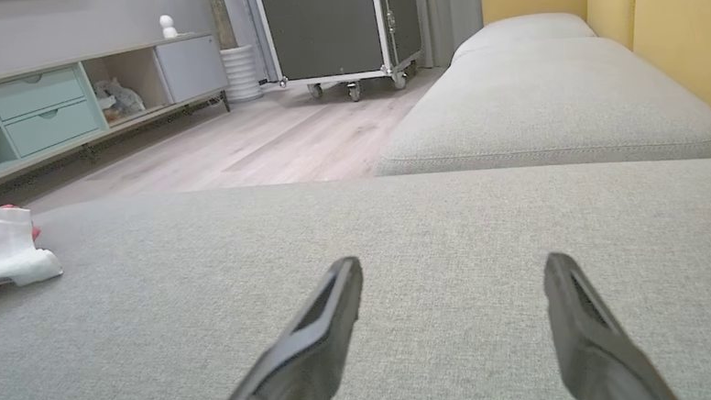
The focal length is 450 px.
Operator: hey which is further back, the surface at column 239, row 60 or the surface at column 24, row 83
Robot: The surface at column 239, row 60
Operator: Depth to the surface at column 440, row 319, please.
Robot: 0.26 meters
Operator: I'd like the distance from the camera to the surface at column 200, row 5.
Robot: 3.58 meters
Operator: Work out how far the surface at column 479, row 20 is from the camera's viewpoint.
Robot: 3.44 meters
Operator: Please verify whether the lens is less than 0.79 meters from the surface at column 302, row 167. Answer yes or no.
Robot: No
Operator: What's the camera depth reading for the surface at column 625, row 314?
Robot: 0.23 meters
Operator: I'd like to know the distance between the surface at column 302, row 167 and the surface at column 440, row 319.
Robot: 1.66 meters
